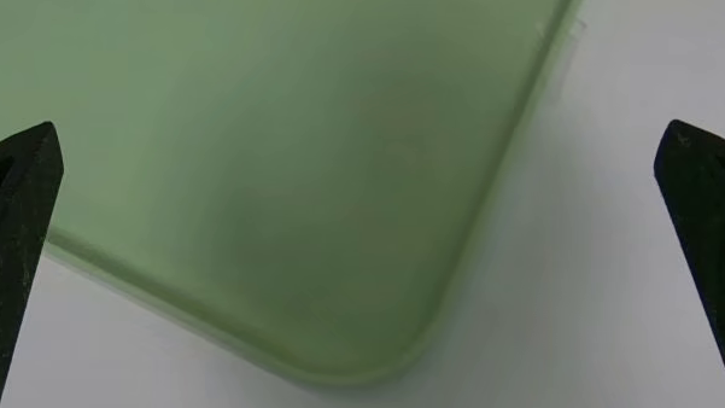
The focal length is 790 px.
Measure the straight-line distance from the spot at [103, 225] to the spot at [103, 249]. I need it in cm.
Around 0.9cm.

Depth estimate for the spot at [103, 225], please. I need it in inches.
Around 10.3in.

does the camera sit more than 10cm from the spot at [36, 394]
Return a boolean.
True

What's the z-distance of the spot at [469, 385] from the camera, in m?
Around 0.232m.

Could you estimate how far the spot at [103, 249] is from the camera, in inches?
Around 10.2in.

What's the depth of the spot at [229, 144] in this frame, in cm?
Around 26.1cm.

